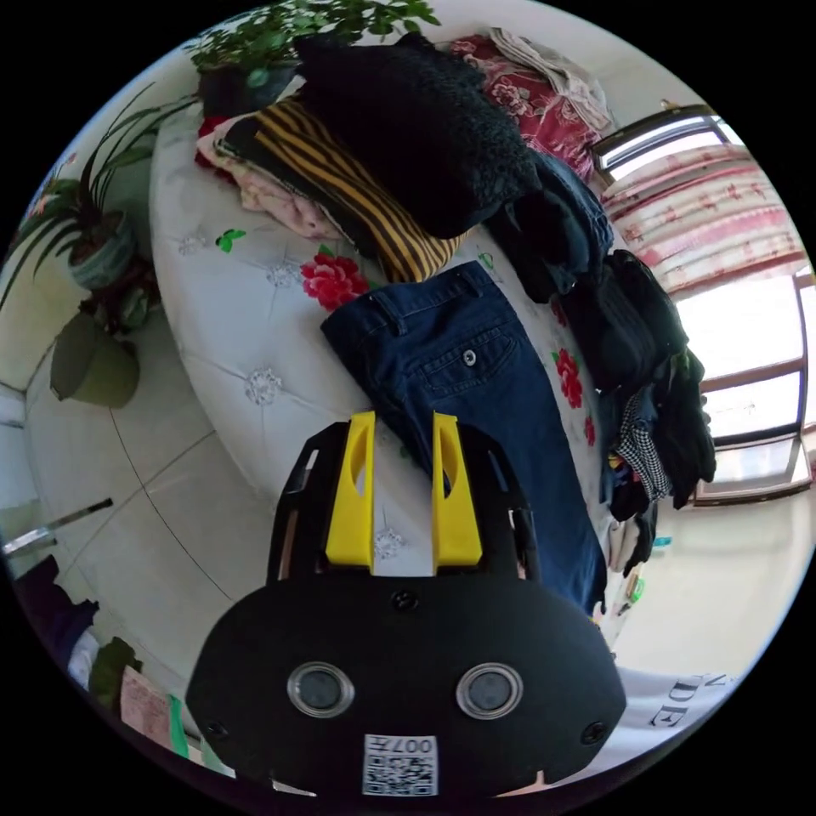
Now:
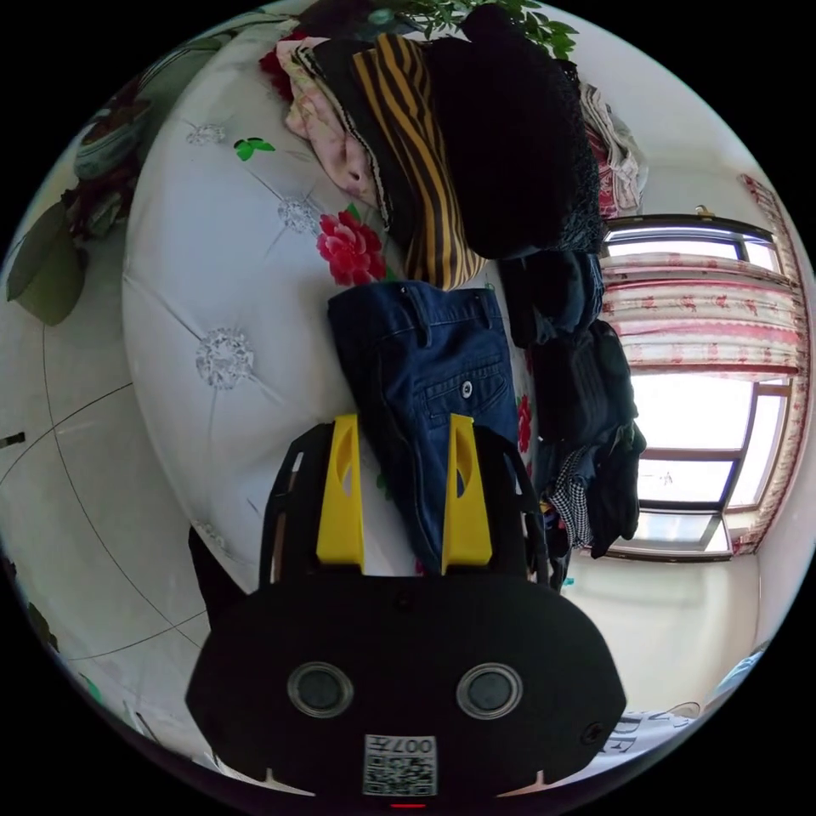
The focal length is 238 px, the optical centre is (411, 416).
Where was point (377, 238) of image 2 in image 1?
[353, 262]
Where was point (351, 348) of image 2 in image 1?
[346, 354]
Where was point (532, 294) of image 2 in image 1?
[535, 248]
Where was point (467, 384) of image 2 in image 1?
[468, 353]
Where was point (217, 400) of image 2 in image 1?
[263, 413]
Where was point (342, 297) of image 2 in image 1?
[328, 320]
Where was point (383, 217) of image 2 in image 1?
[351, 243]
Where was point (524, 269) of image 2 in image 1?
[517, 227]
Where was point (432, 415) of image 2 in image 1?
[434, 387]
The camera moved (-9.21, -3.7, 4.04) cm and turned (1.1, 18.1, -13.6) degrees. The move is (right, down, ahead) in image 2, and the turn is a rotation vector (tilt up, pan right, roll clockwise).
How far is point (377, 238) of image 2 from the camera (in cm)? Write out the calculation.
Match in image 1: (353, 262)
Lens distortion: too large to triangulate
Depth: about 27.2 cm
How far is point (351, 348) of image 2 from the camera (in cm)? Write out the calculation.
Match in image 1: (346, 354)
Lens distortion: small
Without the rotation = (346, 354) rotated by (-1.1, -18.1, 13.6) degrees = (275, 325)
Disparity in x = 275 - 351 = -76 px
Pixels from centre = 275 - 411 = -136 px
Depth = (focal length * move right - pixels from centre * move ahead) / disparity = (238 * (-9.21) - (-136) * 4.04) / (-76) = (-2191.98 - (-549.44)) / (-76) = -1642.54 / (-76) = 21.6 cm
